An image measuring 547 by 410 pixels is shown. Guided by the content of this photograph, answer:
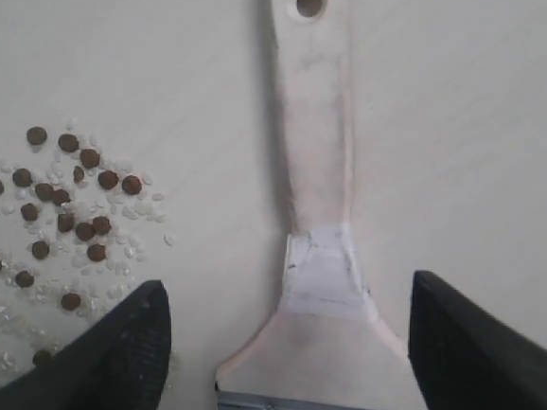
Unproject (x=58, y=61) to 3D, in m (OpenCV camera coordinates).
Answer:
(-0.087, -0.058, 0.189)

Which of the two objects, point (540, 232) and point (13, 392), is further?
point (540, 232)

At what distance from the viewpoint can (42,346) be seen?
22.9cm

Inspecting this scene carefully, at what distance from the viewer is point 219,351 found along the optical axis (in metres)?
0.20

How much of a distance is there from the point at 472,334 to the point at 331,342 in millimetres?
93

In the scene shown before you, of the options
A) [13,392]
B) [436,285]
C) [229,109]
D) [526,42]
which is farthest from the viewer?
[229,109]

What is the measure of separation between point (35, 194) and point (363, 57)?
15.1 cm

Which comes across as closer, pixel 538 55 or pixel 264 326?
pixel 538 55

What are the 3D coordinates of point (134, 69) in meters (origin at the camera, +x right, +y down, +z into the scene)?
(-0.054, -0.053, 0.181)

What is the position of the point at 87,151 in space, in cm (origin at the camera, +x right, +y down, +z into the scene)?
(-7.7, -2.2, 19.4)

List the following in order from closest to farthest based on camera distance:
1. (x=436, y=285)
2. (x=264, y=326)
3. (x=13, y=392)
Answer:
(x=13, y=392), (x=436, y=285), (x=264, y=326)

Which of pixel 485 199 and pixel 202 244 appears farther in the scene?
pixel 202 244

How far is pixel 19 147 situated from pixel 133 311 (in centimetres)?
14.0

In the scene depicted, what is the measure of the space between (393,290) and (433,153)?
5.3 centimetres

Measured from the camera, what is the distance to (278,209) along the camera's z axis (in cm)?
18.0

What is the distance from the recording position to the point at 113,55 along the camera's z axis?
18.2 cm

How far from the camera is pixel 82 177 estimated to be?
199 mm

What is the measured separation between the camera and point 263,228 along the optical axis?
7.22 inches

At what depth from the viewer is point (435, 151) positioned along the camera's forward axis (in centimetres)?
16.0

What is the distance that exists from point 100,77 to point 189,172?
52 mm

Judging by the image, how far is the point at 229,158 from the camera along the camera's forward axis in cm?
18.0

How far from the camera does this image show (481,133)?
0.15 m

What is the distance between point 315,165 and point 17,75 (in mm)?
134
